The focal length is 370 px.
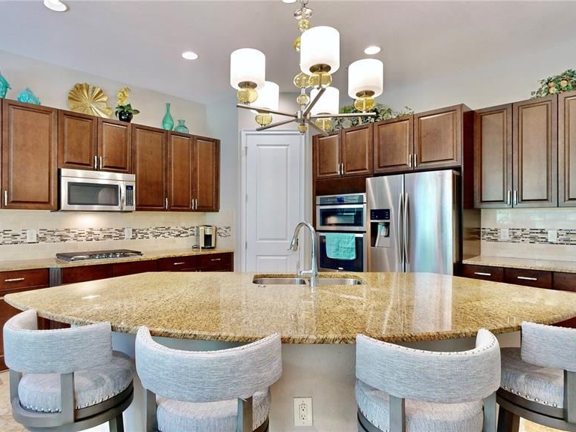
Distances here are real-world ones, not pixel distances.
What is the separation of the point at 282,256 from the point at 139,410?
2.91m

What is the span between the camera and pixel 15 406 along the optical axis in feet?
4.15

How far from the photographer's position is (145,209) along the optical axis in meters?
3.92

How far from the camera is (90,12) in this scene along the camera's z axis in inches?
102

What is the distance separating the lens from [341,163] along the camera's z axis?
4.15 m

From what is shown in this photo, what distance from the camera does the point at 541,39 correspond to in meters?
3.23

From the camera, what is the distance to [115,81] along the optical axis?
13.1ft

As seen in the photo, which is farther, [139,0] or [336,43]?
[139,0]

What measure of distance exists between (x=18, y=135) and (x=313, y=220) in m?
3.03

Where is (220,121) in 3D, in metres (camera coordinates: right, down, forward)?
(-0.89, -1.25, 4.77)

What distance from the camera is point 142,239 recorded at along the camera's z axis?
13.8ft

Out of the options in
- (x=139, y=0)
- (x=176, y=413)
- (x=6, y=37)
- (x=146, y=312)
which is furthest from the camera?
(x=6, y=37)

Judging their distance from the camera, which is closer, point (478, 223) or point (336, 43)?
point (336, 43)

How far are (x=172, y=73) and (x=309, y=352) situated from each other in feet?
11.0

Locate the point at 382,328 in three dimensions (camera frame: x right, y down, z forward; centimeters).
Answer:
(32, 39, 127)

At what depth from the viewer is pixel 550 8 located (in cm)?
274

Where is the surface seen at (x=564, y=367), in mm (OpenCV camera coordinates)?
(904, 499, 1255)

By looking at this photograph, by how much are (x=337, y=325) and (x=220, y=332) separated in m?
0.41

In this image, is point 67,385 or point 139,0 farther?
point 139,0

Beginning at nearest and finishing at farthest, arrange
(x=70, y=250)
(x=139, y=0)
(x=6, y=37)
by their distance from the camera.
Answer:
(x=139, y=0), (x=6, y=37), (x=70, y=250)

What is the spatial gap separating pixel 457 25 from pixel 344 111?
4.35 ft

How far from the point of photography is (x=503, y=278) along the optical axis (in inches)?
123

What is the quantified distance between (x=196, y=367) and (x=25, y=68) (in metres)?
3.69
